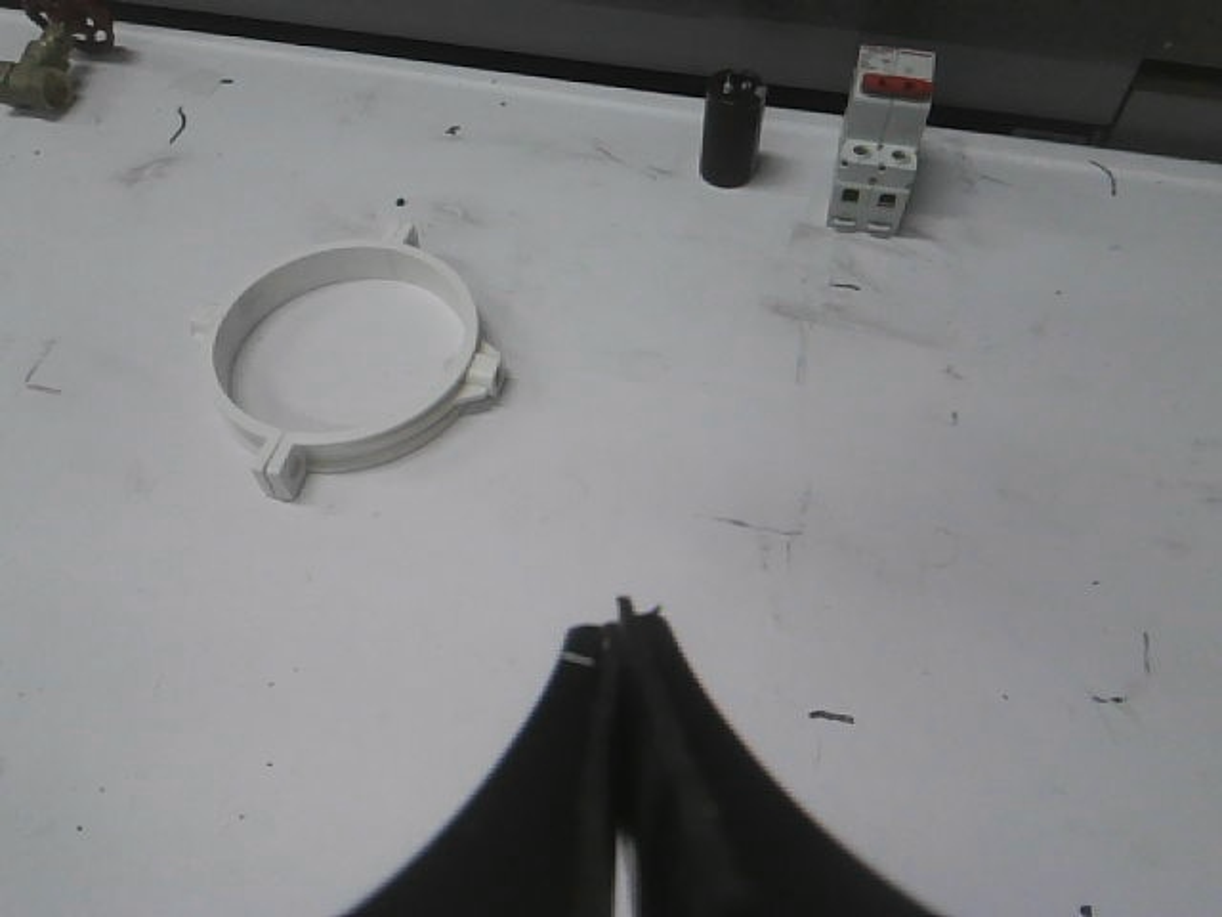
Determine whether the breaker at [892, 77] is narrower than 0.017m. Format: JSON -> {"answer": false}
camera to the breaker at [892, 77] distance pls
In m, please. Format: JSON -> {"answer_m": 0.431}
